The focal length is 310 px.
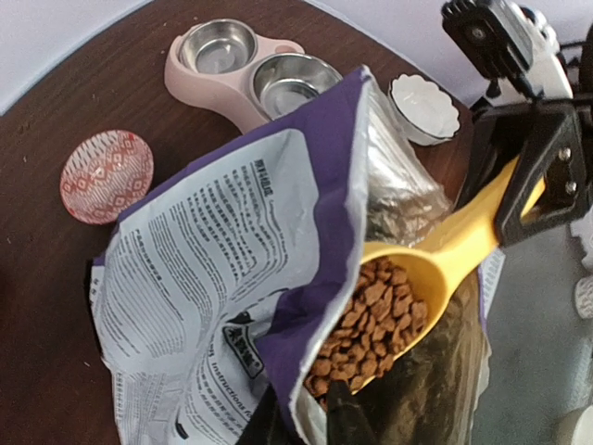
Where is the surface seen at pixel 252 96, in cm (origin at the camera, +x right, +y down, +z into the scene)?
(-6.5, -16.9, 36.2)

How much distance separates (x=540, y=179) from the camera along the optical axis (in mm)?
136

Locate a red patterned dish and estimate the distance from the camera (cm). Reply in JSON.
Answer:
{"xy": [107, 174], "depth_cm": 33.4}

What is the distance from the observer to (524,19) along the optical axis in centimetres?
11.3

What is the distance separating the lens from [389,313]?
0.131m

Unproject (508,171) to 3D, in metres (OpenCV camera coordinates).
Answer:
(0.113, -0.034, 0.146)

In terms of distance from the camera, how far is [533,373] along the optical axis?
0.401m

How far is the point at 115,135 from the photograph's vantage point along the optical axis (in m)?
0.312

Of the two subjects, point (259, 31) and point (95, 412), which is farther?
point (259, 31)

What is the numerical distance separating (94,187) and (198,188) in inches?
11.25

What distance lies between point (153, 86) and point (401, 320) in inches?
18.34

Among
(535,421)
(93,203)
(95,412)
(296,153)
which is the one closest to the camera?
(296,153)

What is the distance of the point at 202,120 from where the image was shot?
0.403 m

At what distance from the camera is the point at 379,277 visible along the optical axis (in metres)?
0.130

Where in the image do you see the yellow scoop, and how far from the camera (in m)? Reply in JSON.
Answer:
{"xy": [463, 236], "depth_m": 0.130}

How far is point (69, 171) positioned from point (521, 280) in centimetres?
68.8

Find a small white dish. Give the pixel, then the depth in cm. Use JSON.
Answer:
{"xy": [423, 107], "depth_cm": 47.2}

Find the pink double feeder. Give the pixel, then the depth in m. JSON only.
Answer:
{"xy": [185, 79], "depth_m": 0.372}

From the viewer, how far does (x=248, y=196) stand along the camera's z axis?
0.126m

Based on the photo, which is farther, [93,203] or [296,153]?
[93,203]

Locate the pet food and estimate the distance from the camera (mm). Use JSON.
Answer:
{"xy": [375, 320], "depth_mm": 128}

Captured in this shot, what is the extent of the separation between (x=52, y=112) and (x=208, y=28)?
281mm
